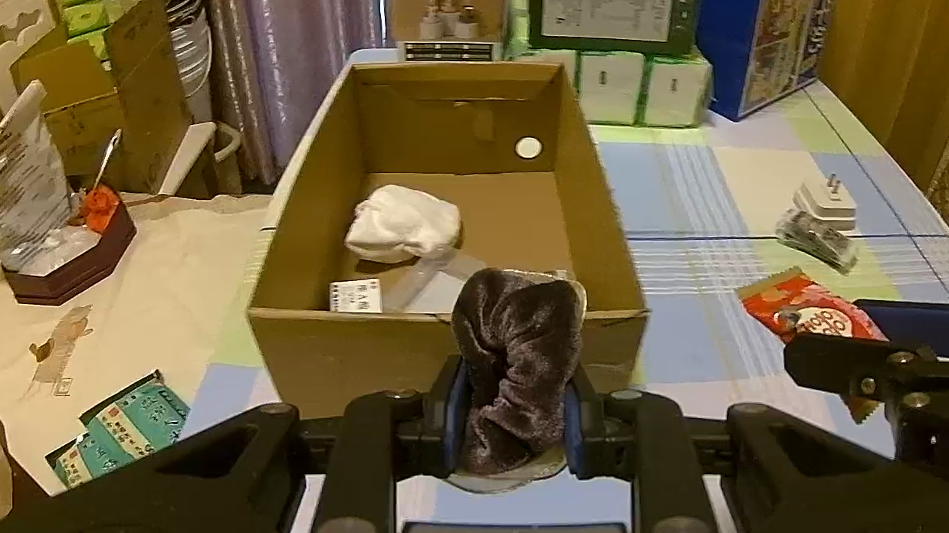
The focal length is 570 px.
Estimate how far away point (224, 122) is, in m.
1.69
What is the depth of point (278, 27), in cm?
160.0
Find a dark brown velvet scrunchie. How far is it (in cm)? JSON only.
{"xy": [515, 330], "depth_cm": 14.2}
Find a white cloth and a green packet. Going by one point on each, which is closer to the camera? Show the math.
White cloth: pixel (400, 223), depth ≈ 48.6 cm
Green packet: pixel (140, 420), depth ≈ 60.3 cm
Comparison: 48.6 < 60.3
Closer to the camera: white cloth
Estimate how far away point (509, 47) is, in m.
0.68
